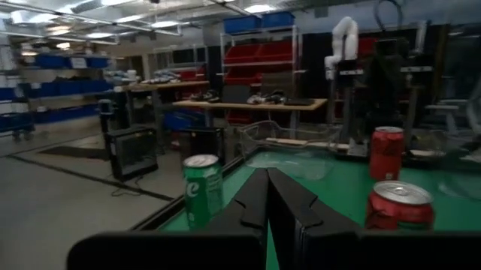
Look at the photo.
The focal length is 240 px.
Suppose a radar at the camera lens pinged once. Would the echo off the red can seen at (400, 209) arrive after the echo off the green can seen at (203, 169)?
no
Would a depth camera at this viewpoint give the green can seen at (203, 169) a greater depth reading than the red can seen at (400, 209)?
yes
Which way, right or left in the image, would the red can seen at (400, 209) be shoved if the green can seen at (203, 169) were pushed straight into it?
right
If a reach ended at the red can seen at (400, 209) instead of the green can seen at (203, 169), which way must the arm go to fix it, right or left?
left
